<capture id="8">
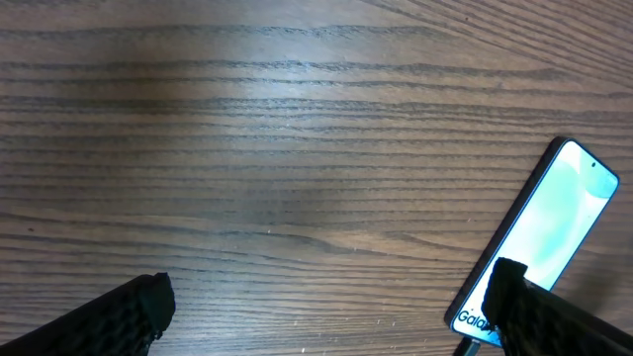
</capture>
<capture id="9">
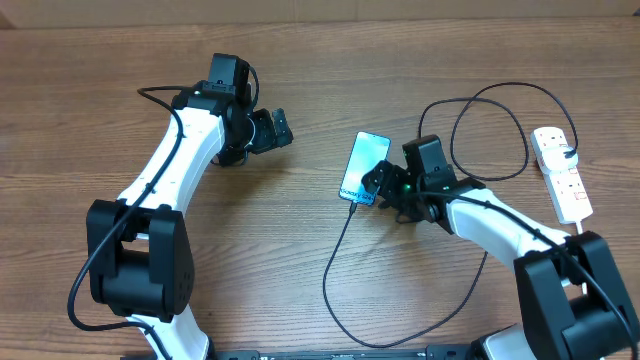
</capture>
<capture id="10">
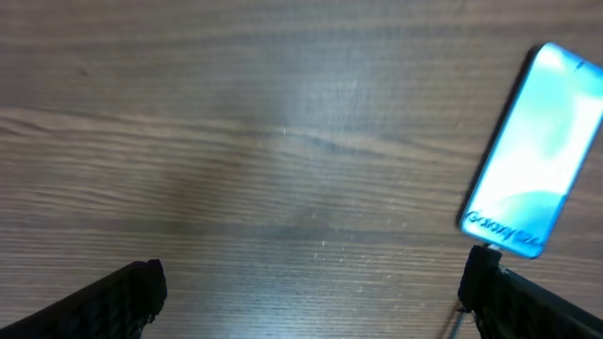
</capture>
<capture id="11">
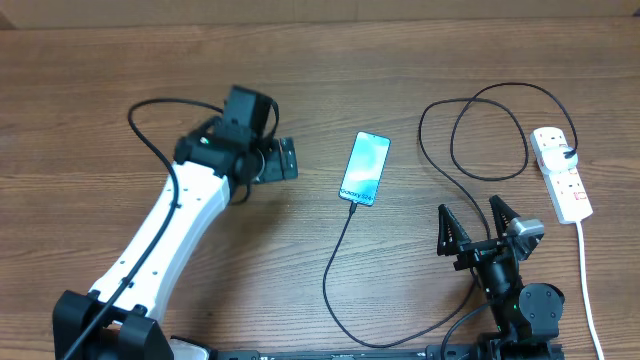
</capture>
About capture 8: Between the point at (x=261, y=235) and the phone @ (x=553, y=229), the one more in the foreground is the point at (x=261, y=235).
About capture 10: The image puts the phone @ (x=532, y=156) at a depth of 23.6 centimeters.
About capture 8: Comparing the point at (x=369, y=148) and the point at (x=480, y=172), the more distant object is the point at (x=480, y=172).
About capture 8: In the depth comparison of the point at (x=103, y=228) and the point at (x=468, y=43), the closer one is the point at (x=103, y=228).
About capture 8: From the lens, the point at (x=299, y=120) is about 16.5 centimeters away.
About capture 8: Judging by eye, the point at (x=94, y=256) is 15.4 centimeters from the camera.
